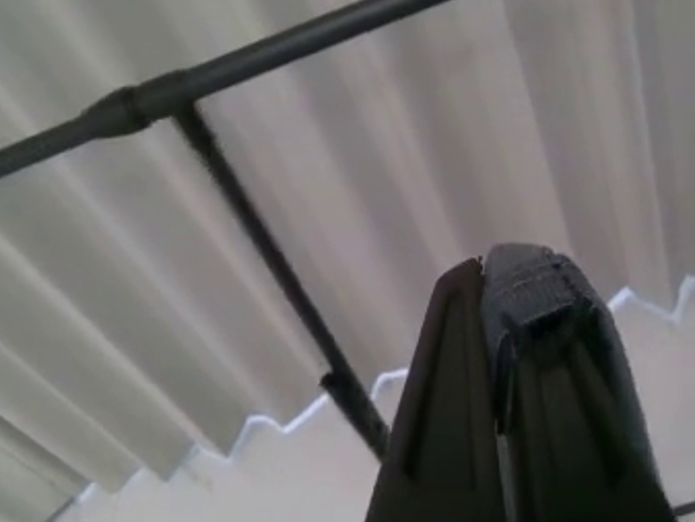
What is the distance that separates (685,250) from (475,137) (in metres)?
0.603

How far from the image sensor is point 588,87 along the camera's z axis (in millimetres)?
1261

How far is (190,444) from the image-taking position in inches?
72.33

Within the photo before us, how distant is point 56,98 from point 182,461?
1020mm

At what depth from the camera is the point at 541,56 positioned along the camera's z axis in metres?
1.214

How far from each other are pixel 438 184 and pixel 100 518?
50.00 inches

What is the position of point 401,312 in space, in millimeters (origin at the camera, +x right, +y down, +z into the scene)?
(133, 126, 1598)

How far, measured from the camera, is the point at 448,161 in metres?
1.345

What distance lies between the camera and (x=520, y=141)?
1324 millimetres

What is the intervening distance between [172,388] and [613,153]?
1.166m

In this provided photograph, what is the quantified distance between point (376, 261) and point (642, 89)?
0.652 m

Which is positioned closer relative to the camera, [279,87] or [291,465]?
[279,87]

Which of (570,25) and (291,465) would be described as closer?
(570,25)

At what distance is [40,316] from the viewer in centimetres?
152.1

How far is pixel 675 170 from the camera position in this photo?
53.32 inches

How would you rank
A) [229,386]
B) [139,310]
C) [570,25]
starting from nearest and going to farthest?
[570,25]
[139,310]
[229,386]

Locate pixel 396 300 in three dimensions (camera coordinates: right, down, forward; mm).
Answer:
(121, 95, 1573)

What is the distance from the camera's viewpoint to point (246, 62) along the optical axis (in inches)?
19.43

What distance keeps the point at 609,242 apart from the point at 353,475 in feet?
2.709

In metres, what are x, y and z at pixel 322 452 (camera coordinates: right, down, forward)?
(-0.059, 0.488, 1.686)

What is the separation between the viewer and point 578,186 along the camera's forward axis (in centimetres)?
139.4

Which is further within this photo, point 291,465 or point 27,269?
point 291,465

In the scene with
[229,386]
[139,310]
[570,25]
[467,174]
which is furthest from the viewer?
[229,386]
